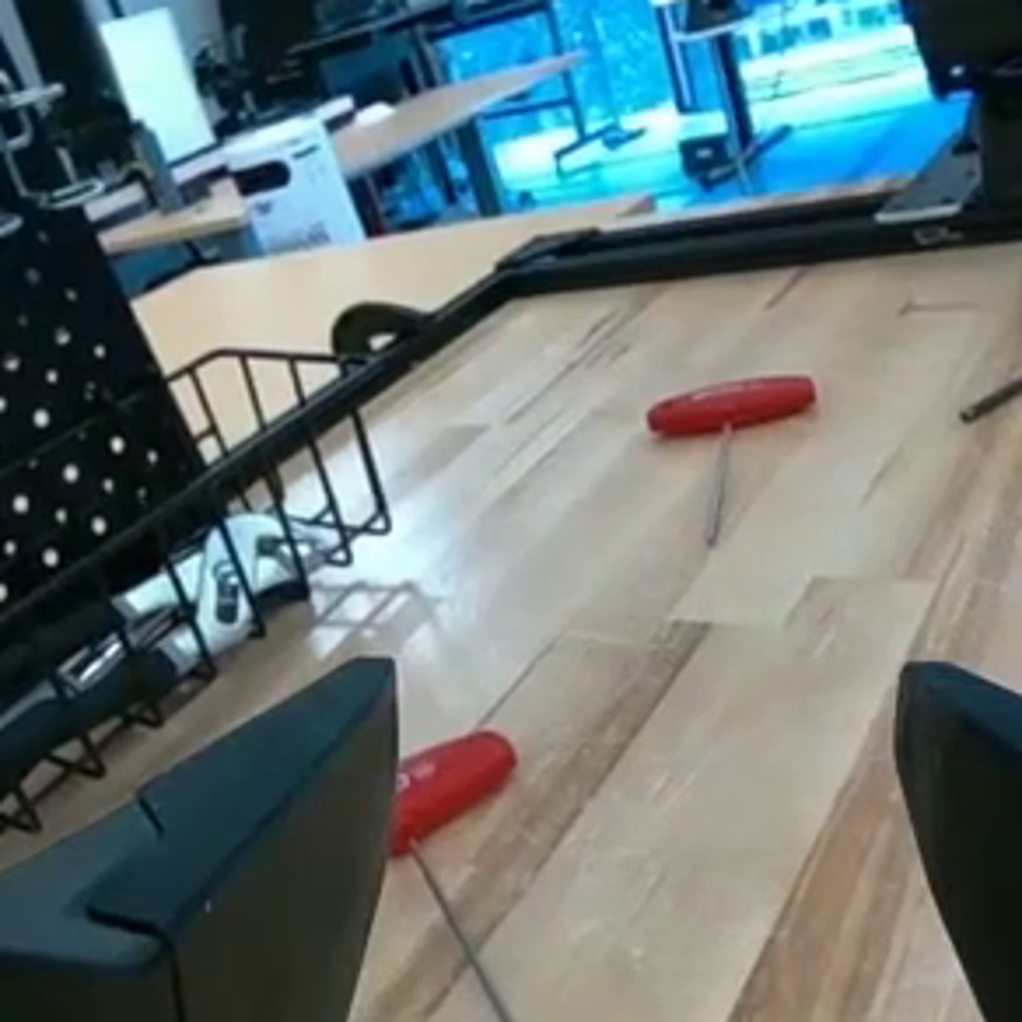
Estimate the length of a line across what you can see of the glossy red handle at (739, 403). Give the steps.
True size ≈ 7.7 cm
Endpoints: (648, 420), (813, 390)
Size in the image = √((813 - 648)² + (420 - 390)²) = 168 px
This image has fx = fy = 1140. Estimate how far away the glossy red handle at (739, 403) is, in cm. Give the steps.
Depth = focal length × true size / size in the image = 1140 × 7.7 / 168 = 52.2 cm
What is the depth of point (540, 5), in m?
4.805
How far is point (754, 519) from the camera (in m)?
0.448
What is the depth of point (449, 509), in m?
0.546
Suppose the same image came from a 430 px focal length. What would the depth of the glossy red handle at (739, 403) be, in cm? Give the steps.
Depth = focal length × true size / size in the image = 430 × 7.7 / 168 = 19.7 cm
